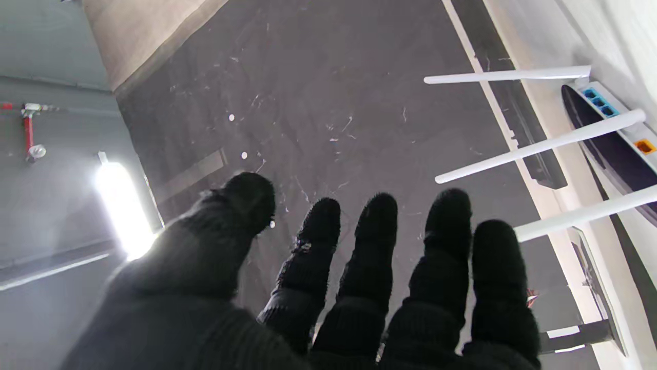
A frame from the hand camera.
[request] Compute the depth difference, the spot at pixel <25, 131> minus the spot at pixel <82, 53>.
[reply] -12.5 inches
